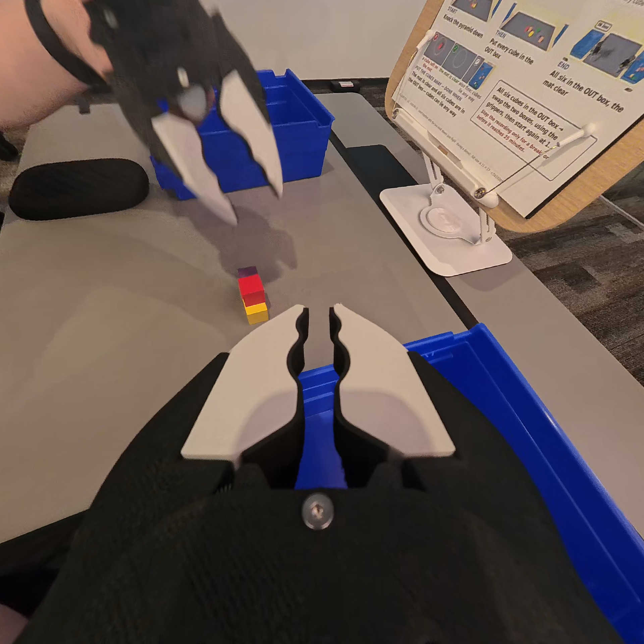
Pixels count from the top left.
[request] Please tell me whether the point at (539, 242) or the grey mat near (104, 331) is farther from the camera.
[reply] The point at (539, 242).
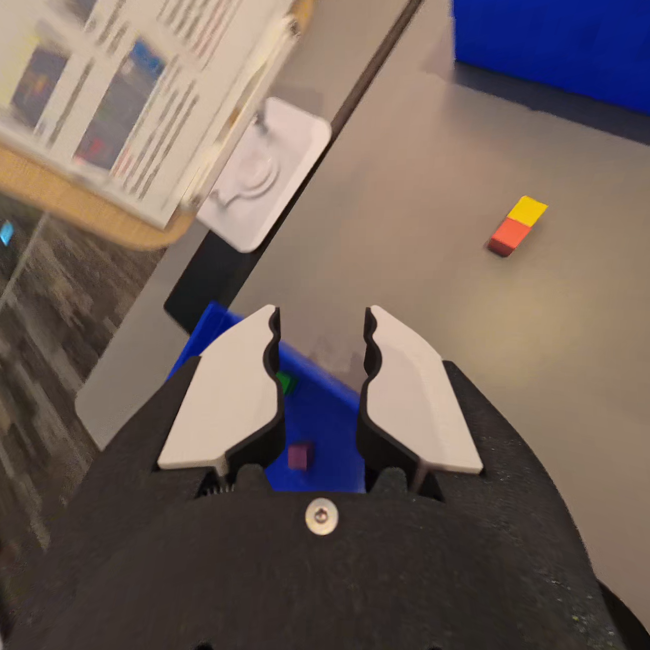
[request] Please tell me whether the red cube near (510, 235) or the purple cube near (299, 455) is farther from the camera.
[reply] The purple cube.
